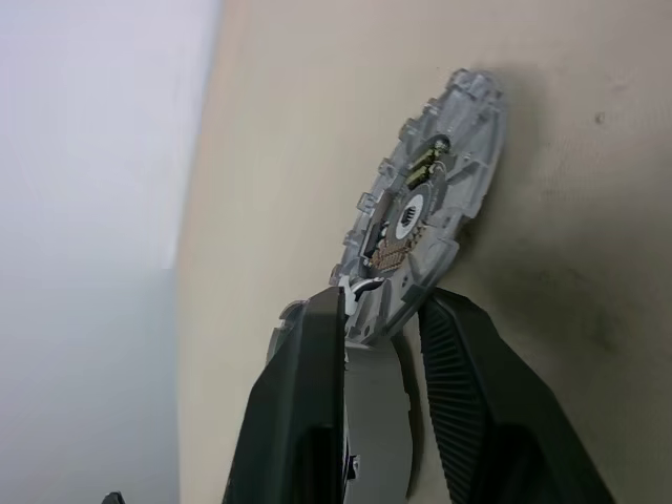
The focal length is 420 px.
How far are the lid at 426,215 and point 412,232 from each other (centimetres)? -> Just about 0.7 centimetres.
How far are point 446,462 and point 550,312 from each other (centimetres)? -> Just about 4.1 centimetres.
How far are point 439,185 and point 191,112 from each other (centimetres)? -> Just about 58.9 centimetres.
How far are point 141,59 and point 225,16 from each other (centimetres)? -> Just about 12.8 centimetres.
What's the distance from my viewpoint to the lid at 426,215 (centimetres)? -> About 10.9 centimetres from the camera.
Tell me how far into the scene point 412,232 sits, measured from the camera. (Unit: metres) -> 0.114 metres, roughly.
